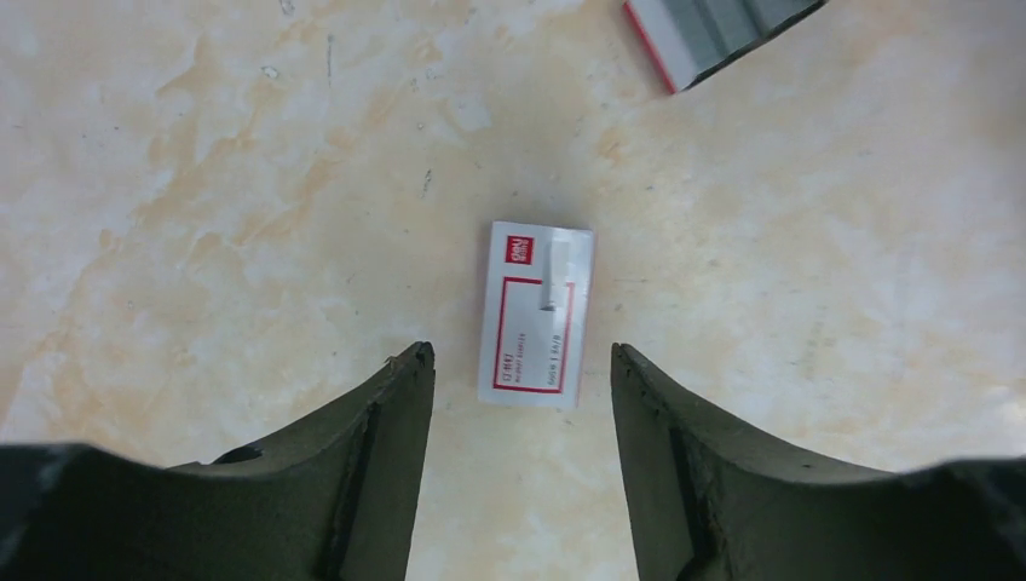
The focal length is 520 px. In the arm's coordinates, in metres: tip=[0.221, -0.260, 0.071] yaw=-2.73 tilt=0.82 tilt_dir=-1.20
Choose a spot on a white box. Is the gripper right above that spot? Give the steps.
White box: pixel (540, 257)
Going straight down, the gripper lands at: (515, 335)
Error right in the image ≈ 0.010 m
Error up in the image ≈ 0.030 m
Image right, in the arm's axes = (cos(yaw), sin(yaw)) = (cos(-2.73), sin(-2.73)) = (-0.916, -0.400)
Image up, in the arm's axes = (-sin(yaw), cos(yaw)) = (0.400, -0.916)
Move = error right · image right + error up · image up = 0.010 · (-0.916, -0.400) + 0.030 · (0.400, -0.916) = (0.003, -0.031) m
Goal = tip + move = (0.221, -0.260) + (0.003, -0.031) = (0.224, -0.291) m
Distance to move = √(0.003² + (-0.031)²) = 0.031 m
Lined up (within 0.02 m)? 0.031 ≥ 0.02, so no
